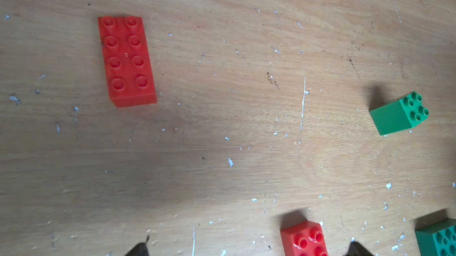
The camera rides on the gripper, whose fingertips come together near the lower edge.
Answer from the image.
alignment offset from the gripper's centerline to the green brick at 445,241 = Right by 8.8 inches and down by 4.5 inches.
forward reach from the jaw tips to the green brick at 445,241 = 3.7 inches.
